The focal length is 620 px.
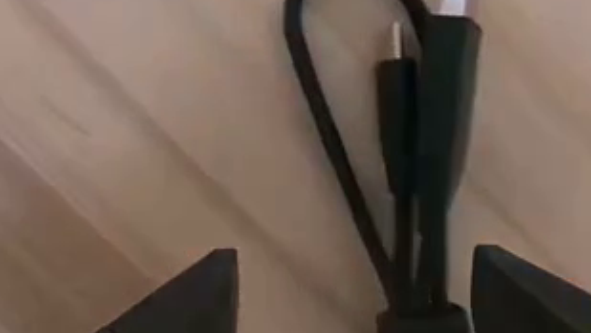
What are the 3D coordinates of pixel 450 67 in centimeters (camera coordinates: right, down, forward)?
(2.9, -1.8, 11.5)

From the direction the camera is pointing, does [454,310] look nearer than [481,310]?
No

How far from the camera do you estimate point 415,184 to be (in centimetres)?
11.9

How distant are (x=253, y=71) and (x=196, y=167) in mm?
22

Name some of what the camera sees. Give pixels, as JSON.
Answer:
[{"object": "bundled black USB cable", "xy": [419, 182]}]

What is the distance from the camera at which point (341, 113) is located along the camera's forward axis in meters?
0.124

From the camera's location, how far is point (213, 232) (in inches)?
4.90

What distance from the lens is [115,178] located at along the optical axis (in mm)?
123

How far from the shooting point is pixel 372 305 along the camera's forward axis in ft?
0.419

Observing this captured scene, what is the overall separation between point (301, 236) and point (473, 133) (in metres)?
0.041

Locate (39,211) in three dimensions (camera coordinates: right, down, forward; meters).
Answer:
(-0.050, 0.009, 0.122)

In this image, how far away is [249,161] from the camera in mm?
124

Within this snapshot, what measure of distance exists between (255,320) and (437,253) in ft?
0.128

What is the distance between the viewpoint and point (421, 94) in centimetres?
11.6

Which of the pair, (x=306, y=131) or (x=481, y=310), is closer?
(x=481, y=310)

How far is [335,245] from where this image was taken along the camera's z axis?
0.126 m

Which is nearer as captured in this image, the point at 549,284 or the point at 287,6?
the point at 549,284

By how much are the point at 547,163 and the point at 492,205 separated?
0.047 ft
